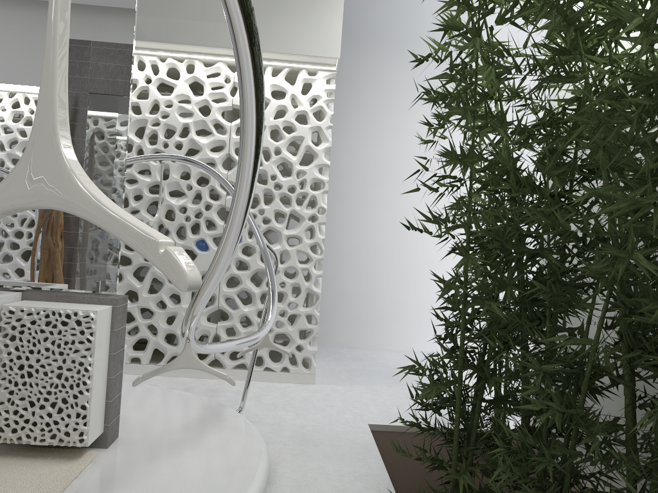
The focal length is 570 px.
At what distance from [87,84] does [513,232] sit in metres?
2.54

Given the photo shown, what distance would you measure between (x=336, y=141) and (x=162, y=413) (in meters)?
4.93

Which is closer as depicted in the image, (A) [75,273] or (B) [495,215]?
(B) [495,215]

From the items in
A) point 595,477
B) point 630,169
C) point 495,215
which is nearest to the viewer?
point 630,169

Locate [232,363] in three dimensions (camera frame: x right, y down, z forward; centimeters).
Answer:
(-95, 115, 561)

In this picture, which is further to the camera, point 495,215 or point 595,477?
point 495,215

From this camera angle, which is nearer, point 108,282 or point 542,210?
point 542,210

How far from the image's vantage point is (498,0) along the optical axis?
8.05ft

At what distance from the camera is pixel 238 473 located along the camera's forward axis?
2990 mm

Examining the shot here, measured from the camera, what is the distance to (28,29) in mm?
3288

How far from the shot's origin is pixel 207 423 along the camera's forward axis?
3.77 m

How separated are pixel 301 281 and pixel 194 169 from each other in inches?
59.9

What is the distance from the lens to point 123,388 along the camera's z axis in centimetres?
448

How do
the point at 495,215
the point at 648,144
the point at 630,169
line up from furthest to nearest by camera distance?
the point at 495,215 > the point at 630,169 > the point at 648,144

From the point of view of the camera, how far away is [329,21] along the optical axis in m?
5.24

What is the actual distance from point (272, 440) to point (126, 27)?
2814mm

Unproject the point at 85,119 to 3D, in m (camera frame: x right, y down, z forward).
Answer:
(-1.42, -0.74, 3.31)

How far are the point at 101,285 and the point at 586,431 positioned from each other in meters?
2.62

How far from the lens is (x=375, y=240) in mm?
7953

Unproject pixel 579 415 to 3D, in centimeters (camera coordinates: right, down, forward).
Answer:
(100, 68, 228)

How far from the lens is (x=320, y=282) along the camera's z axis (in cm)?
578

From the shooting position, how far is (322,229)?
581 centimetres

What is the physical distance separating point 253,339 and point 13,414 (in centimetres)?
131
